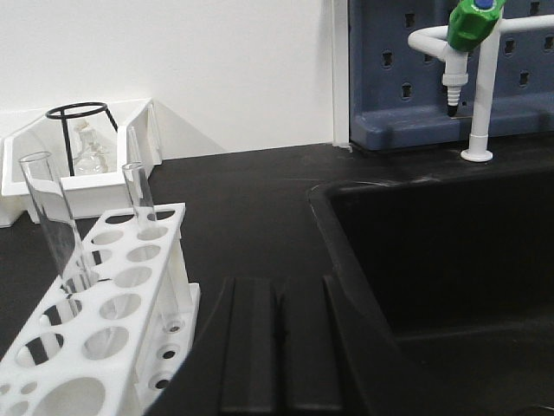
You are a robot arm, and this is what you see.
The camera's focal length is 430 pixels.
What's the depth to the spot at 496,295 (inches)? About 26.3 in.
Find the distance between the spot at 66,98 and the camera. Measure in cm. About 71.7 cm.
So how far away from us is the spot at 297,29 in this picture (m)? About 0.701 m.
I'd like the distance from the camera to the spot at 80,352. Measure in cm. About 21.6 cm.
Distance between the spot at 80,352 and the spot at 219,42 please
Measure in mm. About 583 mm.
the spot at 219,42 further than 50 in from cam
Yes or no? No.
